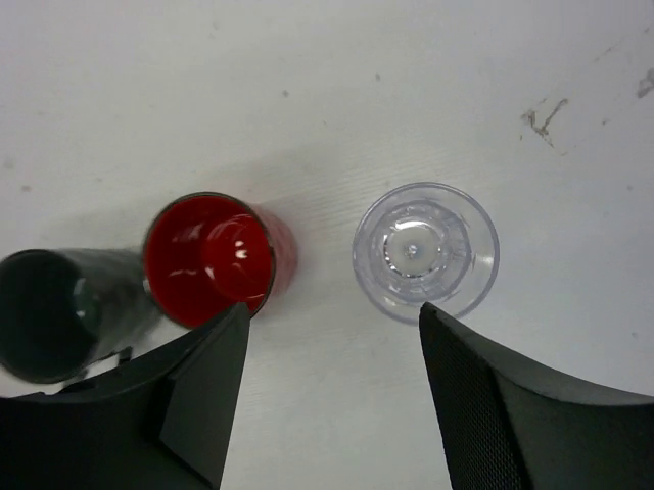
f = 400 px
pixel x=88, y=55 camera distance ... 34 cm
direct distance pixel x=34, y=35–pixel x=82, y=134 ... 10 cm
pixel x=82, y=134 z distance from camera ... 34 cm
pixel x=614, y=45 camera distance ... 30 cm
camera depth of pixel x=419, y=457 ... 33 cm
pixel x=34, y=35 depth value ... 34 cm
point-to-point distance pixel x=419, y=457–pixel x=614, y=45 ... 36 cm
